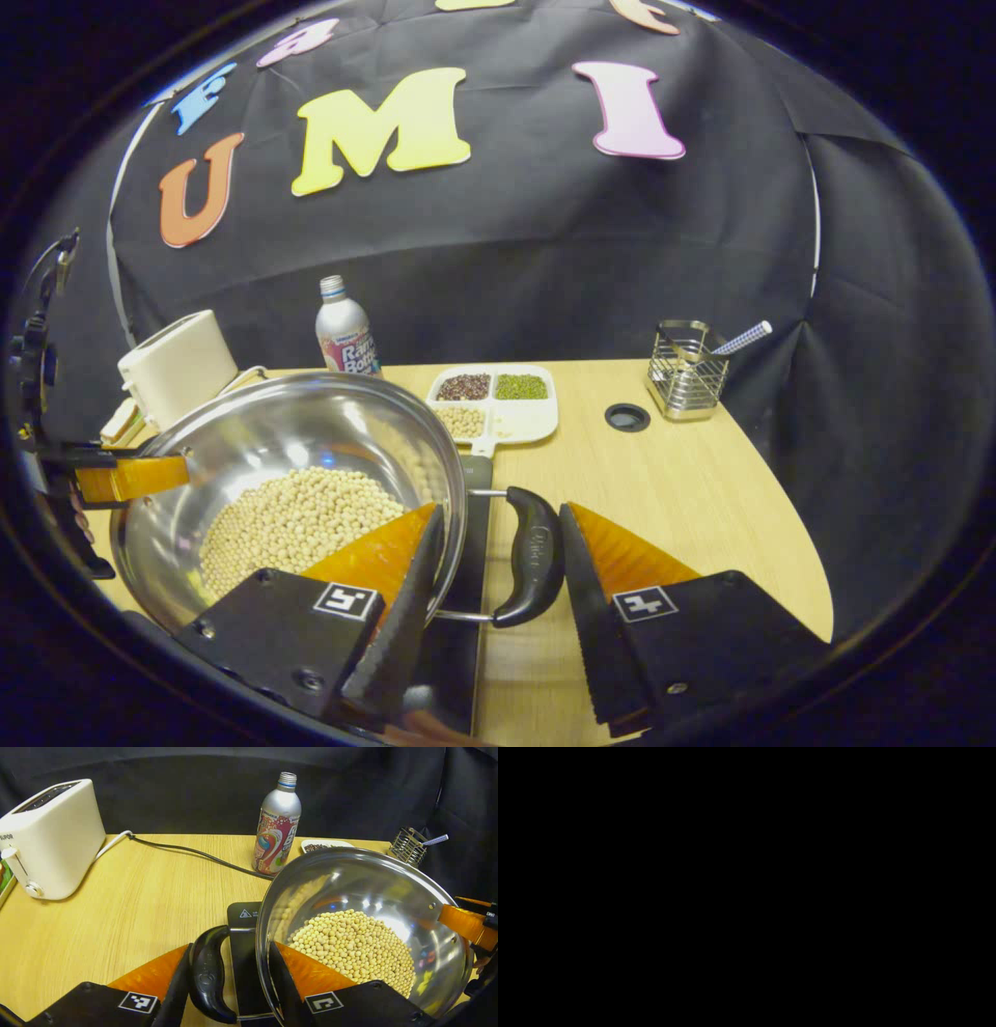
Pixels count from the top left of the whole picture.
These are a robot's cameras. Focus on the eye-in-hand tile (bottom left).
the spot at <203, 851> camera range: 37.0 cm.
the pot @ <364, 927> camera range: 20.8 cm.
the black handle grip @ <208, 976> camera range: 11.0 cm.
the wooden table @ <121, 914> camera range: 24.5 cm.
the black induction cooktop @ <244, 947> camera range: 18.5 cm.
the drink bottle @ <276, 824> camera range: 27.2 cm.
